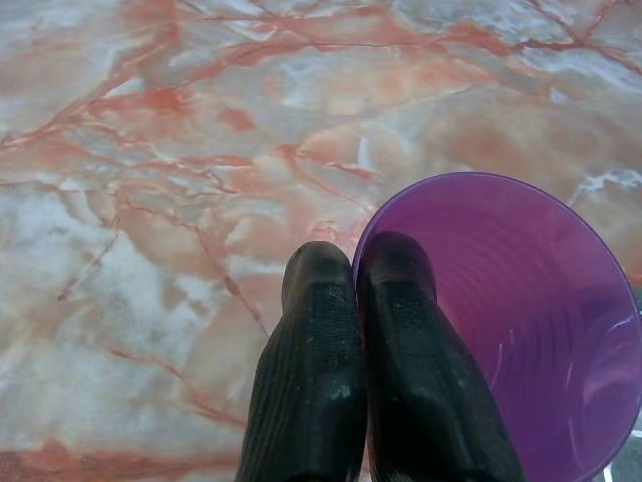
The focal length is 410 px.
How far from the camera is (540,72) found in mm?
378

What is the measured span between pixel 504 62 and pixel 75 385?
16.43 inches

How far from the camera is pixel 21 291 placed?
0.200 m

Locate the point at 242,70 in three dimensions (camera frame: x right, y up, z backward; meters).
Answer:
(-0.065, 0.134, -0.318)

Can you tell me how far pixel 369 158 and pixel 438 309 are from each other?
225 mm

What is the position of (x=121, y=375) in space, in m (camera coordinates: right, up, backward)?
(-0.094, -0.063, -0.185)

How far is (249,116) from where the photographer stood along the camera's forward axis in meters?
0.291

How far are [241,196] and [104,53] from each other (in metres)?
0.175

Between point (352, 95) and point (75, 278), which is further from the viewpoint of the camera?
point (352, 95)

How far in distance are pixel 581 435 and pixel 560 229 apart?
54 millimetres

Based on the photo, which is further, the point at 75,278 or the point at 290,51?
the point at 290,51

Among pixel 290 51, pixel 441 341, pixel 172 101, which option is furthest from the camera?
pixel 290 51

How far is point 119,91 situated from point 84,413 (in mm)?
218

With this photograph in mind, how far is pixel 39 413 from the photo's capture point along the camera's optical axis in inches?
6.81

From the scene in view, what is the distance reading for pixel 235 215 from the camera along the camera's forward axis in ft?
0.797

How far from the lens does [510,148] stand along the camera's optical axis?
0.312 meters

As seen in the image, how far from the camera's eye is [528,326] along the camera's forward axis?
0.128m

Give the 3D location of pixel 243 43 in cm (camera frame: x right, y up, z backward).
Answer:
(-6.9, 16.5, -33.8)

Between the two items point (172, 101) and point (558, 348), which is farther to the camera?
point (172, 101)

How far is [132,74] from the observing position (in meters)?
0.299

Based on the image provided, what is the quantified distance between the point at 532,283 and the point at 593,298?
18 mm

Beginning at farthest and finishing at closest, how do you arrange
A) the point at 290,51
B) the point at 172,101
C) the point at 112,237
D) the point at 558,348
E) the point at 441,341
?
1. the point at 290,51
2. the point at 172,101
3. the point at 112,237
4. the point at 558,348
5. the point at 441,341

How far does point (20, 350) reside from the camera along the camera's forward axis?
0.185 meters
